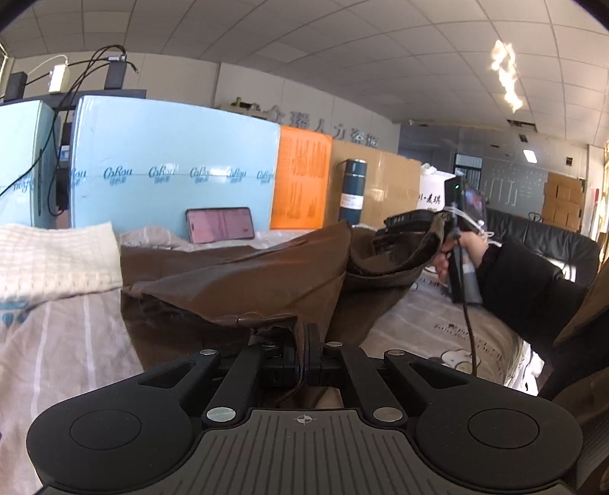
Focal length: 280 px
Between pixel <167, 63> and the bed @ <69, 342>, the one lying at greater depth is pixel <167, 63>.
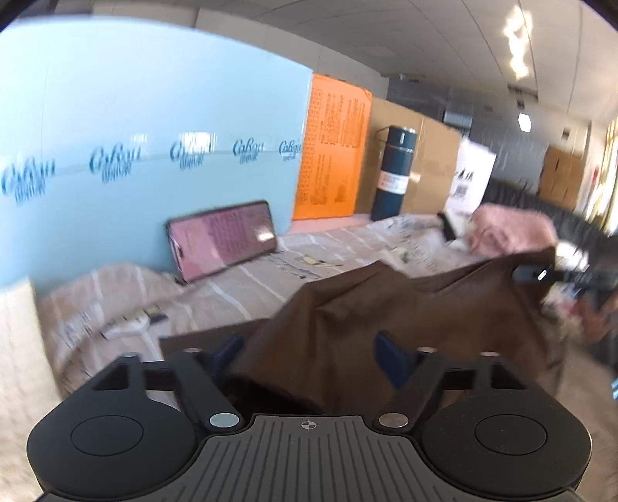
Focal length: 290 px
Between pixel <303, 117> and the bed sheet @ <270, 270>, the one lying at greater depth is pixel <303, 117>.
